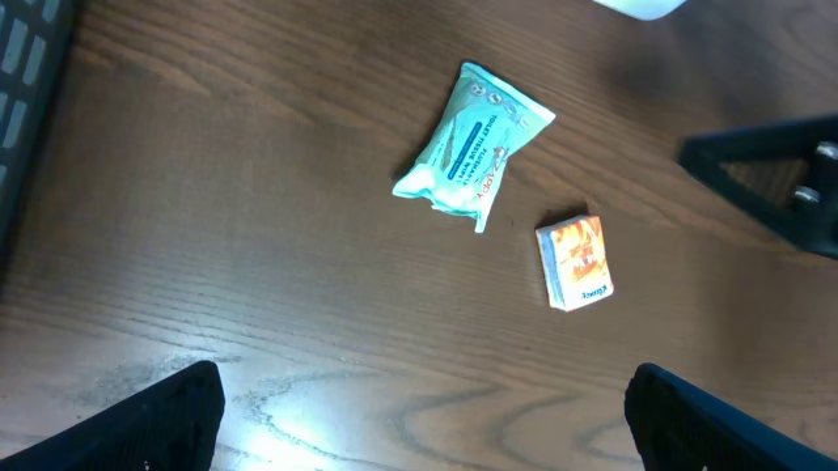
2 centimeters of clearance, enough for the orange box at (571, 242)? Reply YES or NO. NO
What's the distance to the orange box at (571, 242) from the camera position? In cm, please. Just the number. 36.2
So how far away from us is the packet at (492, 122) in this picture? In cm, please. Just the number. 32.4
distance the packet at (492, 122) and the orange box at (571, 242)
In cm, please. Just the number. 12.4
